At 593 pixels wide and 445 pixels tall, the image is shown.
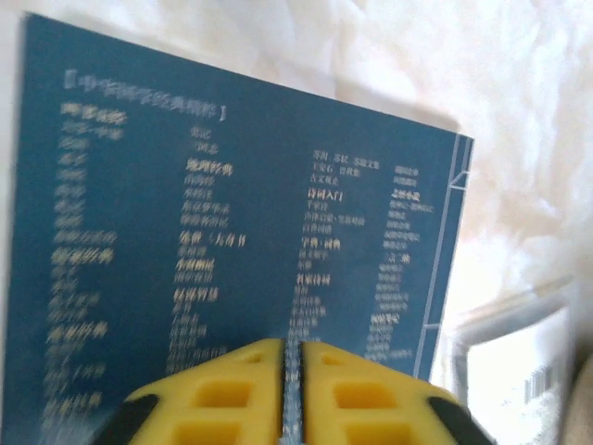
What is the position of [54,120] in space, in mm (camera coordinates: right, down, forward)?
(-49, -22, 74)

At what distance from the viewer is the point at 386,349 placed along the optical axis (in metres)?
0.121

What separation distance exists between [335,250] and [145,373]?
59 mm

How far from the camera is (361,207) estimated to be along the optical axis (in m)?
0.109

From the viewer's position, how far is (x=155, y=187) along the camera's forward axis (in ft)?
0.274

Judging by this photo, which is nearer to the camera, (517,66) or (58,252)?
(58,252)

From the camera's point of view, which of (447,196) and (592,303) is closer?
(447,196)

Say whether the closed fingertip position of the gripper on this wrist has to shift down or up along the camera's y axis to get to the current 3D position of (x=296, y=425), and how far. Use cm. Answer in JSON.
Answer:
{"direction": "down", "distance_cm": 2.6}

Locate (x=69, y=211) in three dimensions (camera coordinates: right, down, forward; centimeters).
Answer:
(-4.7, -0.3, 7.7)

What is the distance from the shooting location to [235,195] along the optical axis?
9.2cm

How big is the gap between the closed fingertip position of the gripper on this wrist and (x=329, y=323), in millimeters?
20

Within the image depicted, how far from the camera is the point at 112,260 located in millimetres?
82

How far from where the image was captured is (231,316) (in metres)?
0.096

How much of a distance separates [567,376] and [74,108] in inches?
9.43

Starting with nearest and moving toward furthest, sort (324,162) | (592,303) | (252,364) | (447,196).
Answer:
1. (252,364)
2. (324,162)
3. (447,196)
4. (592,303)

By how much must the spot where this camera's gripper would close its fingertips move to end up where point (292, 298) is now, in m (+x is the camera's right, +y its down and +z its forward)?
(0.000, -0.014, 0.009)

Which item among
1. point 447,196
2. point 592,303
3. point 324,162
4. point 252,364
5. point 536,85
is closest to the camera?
point 252,364

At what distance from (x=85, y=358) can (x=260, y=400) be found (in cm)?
4.6

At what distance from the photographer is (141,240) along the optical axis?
8.4 centimetres

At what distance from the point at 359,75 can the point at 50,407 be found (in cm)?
11.9

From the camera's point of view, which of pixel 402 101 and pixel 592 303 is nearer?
pixel 402 101

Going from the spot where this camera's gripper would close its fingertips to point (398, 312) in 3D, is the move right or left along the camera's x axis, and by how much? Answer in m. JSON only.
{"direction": "right", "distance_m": 0.035}

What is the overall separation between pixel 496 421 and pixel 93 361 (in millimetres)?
163

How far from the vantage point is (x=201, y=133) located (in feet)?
0.283

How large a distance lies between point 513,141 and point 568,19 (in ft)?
0.182

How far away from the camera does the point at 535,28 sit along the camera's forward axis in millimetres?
141

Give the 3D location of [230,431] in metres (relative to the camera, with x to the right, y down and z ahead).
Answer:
(-0.010, 0.033, 0.059)
